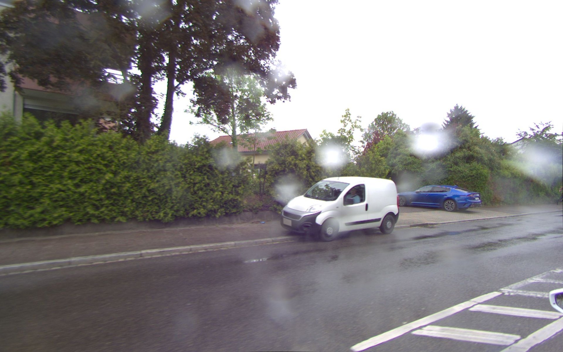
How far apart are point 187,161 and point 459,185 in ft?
56.4

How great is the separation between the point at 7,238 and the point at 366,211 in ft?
30.4

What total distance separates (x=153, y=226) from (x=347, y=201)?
580 cm

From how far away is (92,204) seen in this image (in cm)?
780

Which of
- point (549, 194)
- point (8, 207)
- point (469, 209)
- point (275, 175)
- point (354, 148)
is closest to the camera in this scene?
point (8, 207)

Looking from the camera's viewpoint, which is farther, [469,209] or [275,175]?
[469,209]

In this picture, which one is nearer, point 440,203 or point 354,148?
point 354,148

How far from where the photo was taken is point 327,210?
786 cm

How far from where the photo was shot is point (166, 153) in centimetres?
867

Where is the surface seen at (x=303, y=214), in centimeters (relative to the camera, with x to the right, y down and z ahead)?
(52, 95, 777)

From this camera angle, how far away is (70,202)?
24.8ft

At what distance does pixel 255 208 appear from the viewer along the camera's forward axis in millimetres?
10490

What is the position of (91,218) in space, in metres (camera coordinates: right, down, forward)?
(-5.16, 1.04, 7.77)

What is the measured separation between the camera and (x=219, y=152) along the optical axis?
9.55m

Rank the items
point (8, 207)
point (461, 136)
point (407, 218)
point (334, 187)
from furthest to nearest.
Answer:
point (461, 136), point (407, 218), point (334, 187), point (8, 207)

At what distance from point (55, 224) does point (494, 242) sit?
77.2ft

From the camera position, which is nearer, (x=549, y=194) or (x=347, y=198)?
(x=347, y=198)

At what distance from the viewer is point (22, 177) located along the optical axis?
6.93 metres

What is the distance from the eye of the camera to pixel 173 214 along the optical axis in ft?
29.0

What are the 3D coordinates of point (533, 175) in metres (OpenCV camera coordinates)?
(20.06, -0.22, 23.17)

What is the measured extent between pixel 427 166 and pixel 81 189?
61.0 ft

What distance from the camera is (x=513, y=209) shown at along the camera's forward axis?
16.4m

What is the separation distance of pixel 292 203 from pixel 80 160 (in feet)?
18.9
